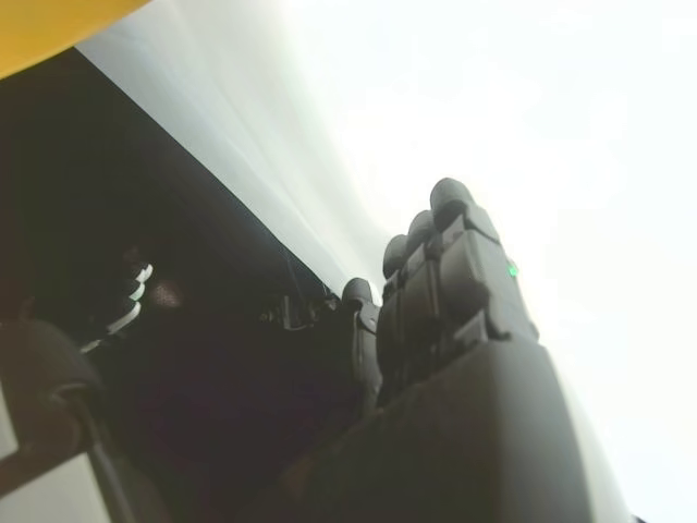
1. Depth of the spot at pixel column 32, row 27 from the viewer? Answer in a sentence.
It's roughly 204 mm from the lens.
2. At what distance from the camera does the spot at pixel column 321, row 300 appear? Answer in a sentence.
It's roughly 482 mm from the lens.
3. What's the depth of the spot at pixel column 279, row 325 in this frame? Answer in a sentence.
The spot at pixel column 279, row 325 sits about 449 mm away.
4. Distance between the spot at pixel column 321, row 300 and the spot at pixel column 279, row 325 please
Tell me briefly.
65 mm
5. distance camera the spot at pixel column 267, row 317
Tell me briefly.
Somewhere near 441 mm.
6. Along the viewing direction, how far away is the spot at pixel column 312, row 330? Tell me briefly.
Close to 476 mm.
